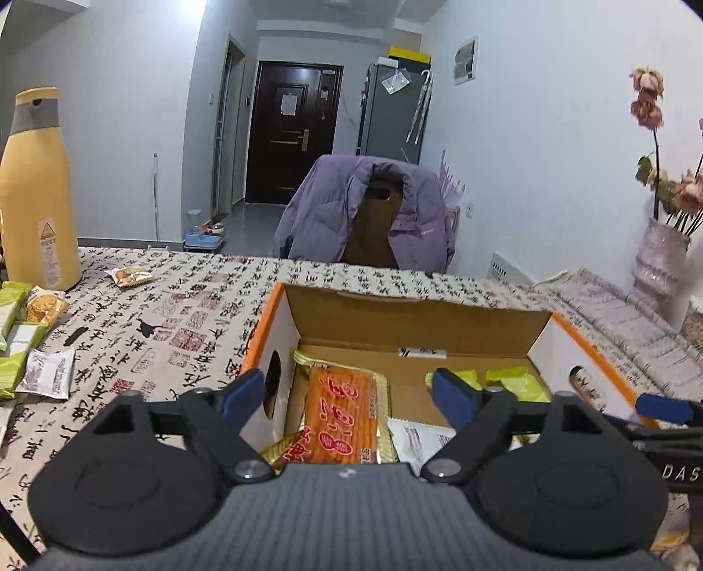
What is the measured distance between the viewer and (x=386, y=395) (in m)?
0.280

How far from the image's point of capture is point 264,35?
3.367 m

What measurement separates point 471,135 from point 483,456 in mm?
2107

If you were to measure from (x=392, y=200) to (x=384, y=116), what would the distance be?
1.979m

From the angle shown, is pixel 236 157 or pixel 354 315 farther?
pixel 236 157

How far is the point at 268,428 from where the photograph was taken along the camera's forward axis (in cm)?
20.3

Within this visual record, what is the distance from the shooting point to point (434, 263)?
3.714 ft

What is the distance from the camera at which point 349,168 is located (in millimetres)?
1058

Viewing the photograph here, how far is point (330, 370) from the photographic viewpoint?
27.7 centimetres

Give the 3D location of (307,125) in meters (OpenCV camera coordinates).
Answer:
(-0.567, -2.306, 4.089)

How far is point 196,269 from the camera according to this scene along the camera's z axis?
496 millimetres

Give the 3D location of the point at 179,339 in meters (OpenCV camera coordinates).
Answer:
(-0.182, 0.050, 0.318)

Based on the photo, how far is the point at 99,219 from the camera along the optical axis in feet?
7.356

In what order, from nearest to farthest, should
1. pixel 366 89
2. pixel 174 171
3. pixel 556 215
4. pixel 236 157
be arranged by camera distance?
pixel 556 215
pixel 174 171
pixel 366 89
pixel 236 157

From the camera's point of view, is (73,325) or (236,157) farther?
(236,157)

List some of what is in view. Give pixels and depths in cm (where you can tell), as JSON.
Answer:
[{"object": "yellow bottle", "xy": [38, 193]}, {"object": "orange snack pack", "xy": [343, 417], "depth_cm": 22.8}, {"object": "purple jacket", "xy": [322, 205], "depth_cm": 105.8}, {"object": "small packet", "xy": [130, 277], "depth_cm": 40.9}]

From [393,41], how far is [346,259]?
3.204 meters

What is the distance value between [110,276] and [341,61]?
451.0 centimetres
